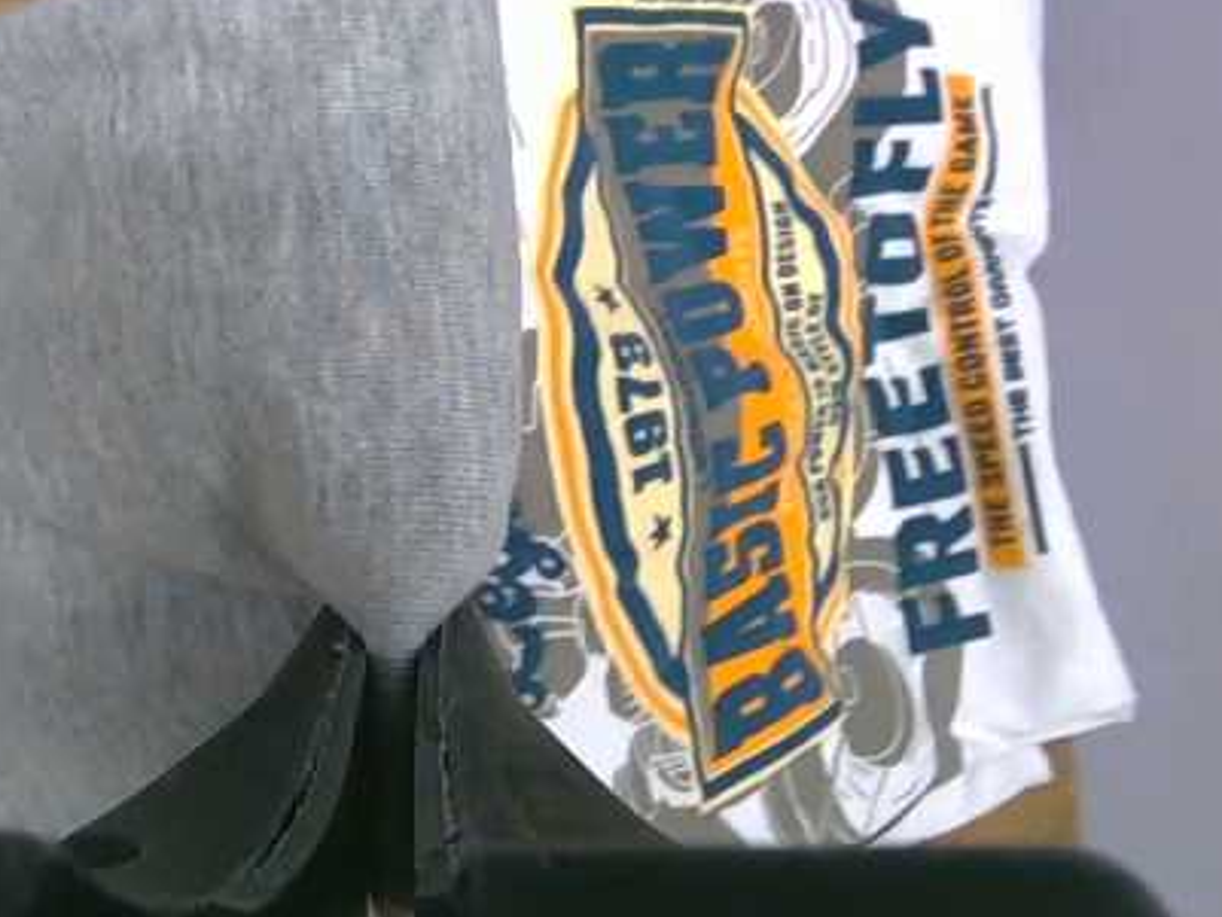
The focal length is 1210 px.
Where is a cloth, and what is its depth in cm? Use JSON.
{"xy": [787, 592], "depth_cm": 30.2}
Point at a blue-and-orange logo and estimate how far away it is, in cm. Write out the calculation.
Pixel: (699, 284)
Opposite edges: (691, 8), (712, 806)
Apparent size = √((712 - 691)² + (806 - 8)²) = 798 px
Real size ≈ 19.0 cm
Depth = focal length × real size / apparent size = 1210 × 19.0 / 798 = 28.8 cm
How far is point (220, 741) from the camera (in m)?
0.096
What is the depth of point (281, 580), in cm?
14.5
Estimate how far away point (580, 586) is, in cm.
25.5
